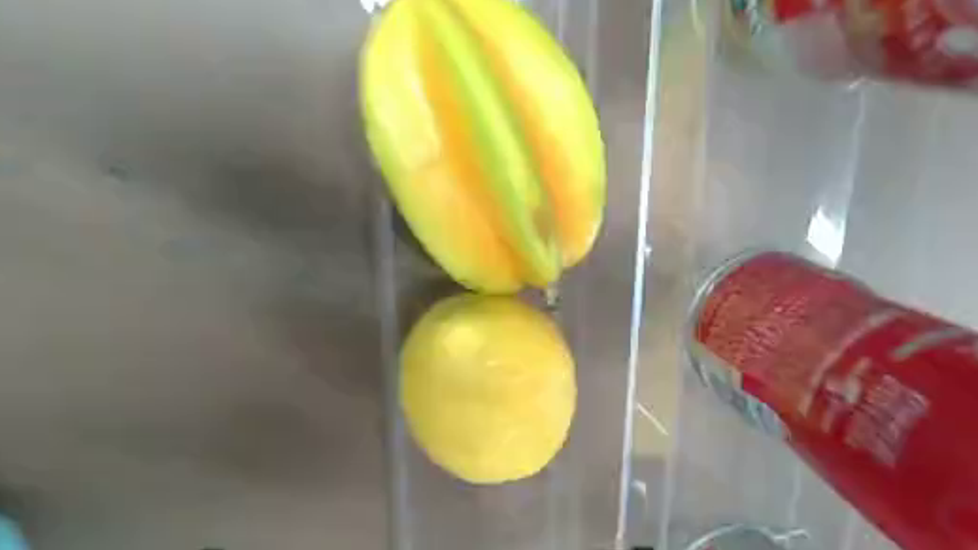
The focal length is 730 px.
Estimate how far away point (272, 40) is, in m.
0.249
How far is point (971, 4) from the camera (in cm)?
11.9
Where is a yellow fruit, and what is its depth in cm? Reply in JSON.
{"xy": [488, 390], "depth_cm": 24.8}
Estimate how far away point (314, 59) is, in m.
0.254
